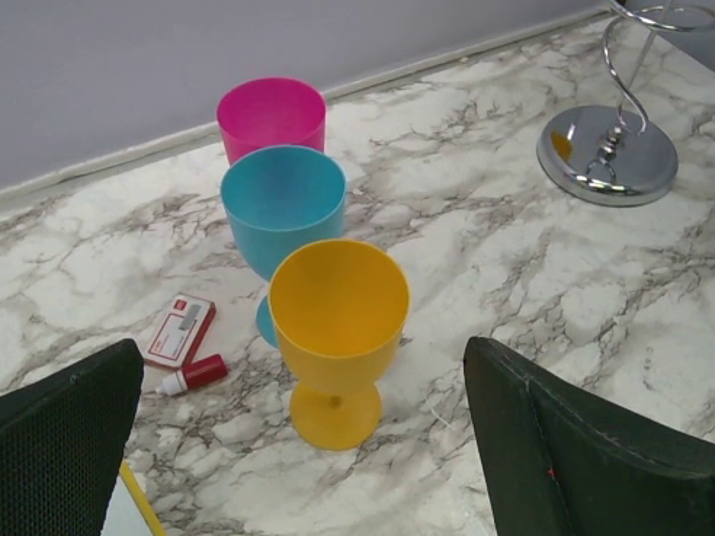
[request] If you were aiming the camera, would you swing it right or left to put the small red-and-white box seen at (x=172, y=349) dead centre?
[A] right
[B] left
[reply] B
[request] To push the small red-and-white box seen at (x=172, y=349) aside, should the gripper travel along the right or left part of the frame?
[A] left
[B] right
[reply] A
